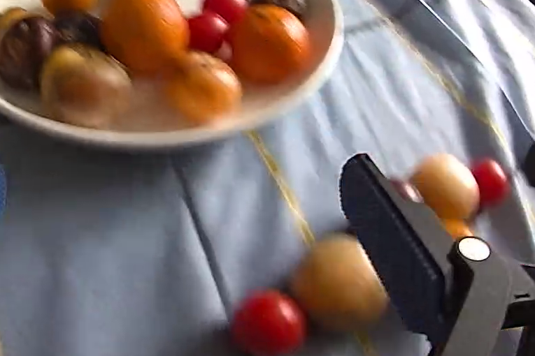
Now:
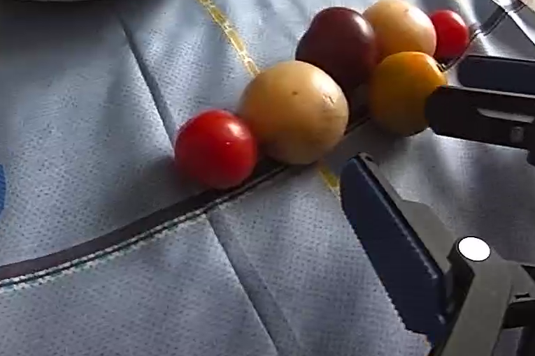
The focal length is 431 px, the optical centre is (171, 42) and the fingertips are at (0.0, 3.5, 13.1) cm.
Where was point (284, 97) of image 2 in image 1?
[336, 283]
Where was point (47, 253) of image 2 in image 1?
out of view
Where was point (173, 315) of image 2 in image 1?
out of view
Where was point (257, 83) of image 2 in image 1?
[311, 261]
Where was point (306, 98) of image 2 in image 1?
[356, 285]
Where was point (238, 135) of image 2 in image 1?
[293, 321]
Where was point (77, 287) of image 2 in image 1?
out of view
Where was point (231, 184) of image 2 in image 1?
out of view
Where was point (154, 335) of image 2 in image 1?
out of view
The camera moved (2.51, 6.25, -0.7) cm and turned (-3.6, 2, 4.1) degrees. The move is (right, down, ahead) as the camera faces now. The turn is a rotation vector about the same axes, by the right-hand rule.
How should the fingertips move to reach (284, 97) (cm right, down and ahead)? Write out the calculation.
In image 1: (336, 283)
Lens distortion: too large to triangulate
Depth by eye ≈ 15.9 cm
Right of the camera = (x - centre x) × depth / focal length = (284 - 171) × 15.9 / 431 = 4.2 cm
Down from the camera = (y - centre y) × depth / focal length = (97 - 42) × 15.9 / 431 = 2.0 cm
Offset = (right, down, depth) - fingertips = (4.2, 2.0, 15.9) - (0.0, 3.5, 13.1) = (4.2, -1.5, 2.8) cm
Would the fingertips close on that exact spot? no
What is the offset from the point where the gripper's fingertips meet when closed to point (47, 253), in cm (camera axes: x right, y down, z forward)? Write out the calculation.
In image 1: out of view, so can't triangulate
Depth by eye ≈ 14.0 cm
Right of the camera ≈ -4.5 cm
Down from the camera ≈ 7.7 cm
Offset = (right, down, depth) - fingertips = (-4.5, 7.7, 14.0) - (0.0, 3.5, 13.1) = (-4.5, 4.2, 0.9) cm
Would the fingertips close on that exact spot? no
